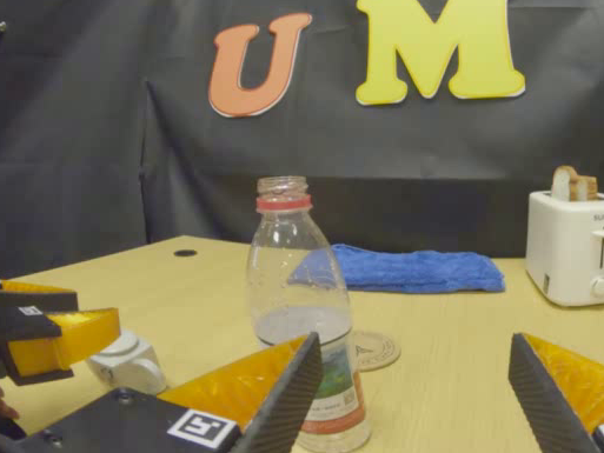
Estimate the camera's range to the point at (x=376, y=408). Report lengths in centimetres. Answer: The point at (x=376, y=408) is at a depth of 29.3 centimetres.
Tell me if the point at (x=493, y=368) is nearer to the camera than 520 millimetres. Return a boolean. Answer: True
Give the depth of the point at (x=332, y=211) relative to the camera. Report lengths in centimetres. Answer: The z-distance from the camera to the point at (x=332, y=211) is 81.1 centimetres.
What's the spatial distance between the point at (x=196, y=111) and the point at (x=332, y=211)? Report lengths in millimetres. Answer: The estimated distance from the point at (x=332, y=211) to the point at (x=196, y=111) is 577 millimetres.
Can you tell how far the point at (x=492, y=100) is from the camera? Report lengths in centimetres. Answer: The point at (x=492, y=100) sits 58.1 centimetres from the camera.
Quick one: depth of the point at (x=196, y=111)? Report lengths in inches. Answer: The z-distance from the camera to the point at (x=196, y=111) is 41.7 inches.
